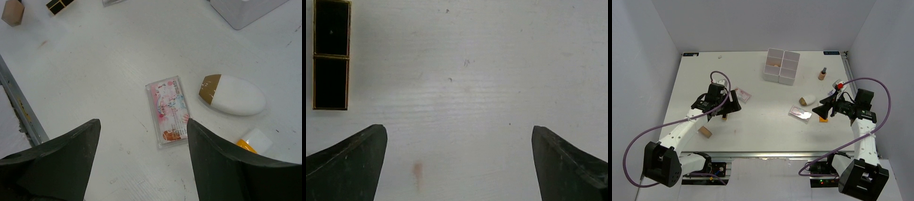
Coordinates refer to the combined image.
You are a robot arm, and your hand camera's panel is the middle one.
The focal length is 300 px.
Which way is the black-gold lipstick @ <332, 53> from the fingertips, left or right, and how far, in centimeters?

Measured sideways from the fingers, the position of the black-gold lipstick @ <332, 53> is 8.5 centimeters left.

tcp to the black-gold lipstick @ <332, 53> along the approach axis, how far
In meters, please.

The gripper's remaining advance to be level with the black-gold lipstick @ <332, 53> is 0.063 meters.

